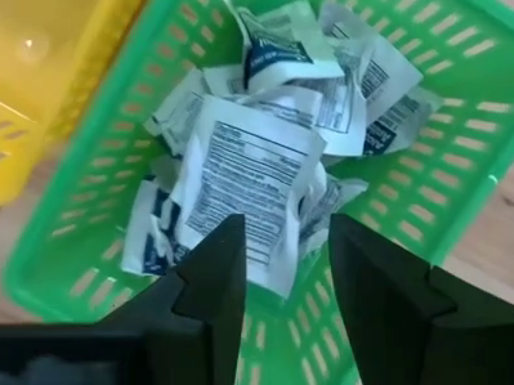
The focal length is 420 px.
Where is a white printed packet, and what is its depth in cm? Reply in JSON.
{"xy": [251, 155], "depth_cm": 13.5}
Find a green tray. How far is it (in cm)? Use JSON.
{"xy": [495, 65], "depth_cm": 13.6}
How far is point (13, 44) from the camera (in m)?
0.173
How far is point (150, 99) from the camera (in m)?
0.146
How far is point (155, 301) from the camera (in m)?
0.064
